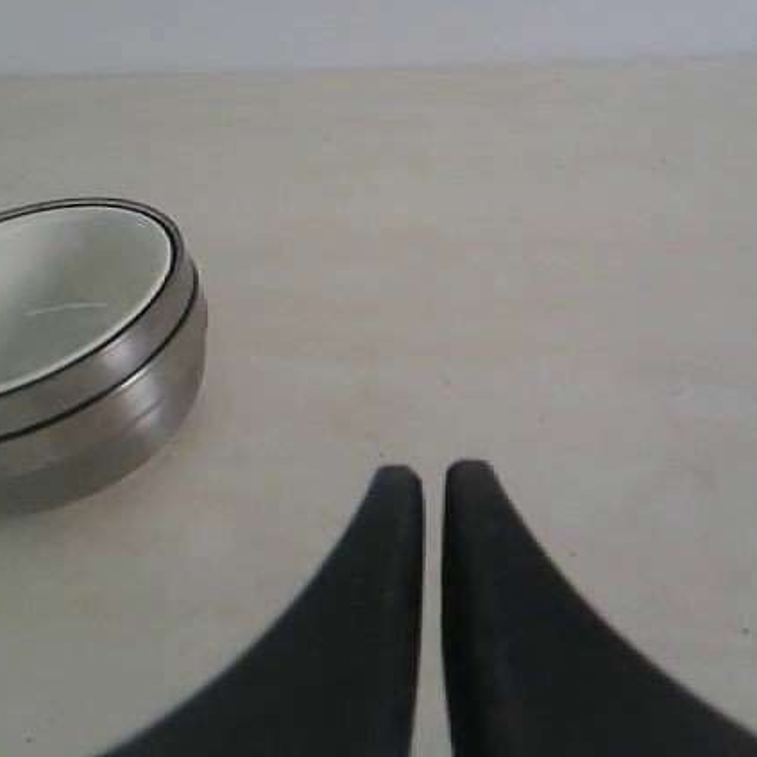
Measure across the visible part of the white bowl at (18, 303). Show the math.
Real size ≈ 13.8 cm
Edge pixels: (35, 204), (35, 510)
Size in pixels = 510 - 204 = 306 px
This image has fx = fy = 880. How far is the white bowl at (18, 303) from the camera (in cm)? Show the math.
Depth = focal length * real size / size in pixels = 880 * 13.8 / 306 = 39.7 cm
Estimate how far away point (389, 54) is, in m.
0.69
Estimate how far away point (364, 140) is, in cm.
62.0
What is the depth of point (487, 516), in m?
0.10
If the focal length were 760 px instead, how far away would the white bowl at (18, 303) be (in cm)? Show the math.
Depth = focal length * real size / size in pixels = 760 * 13.8 / 306 = 34.3 cm
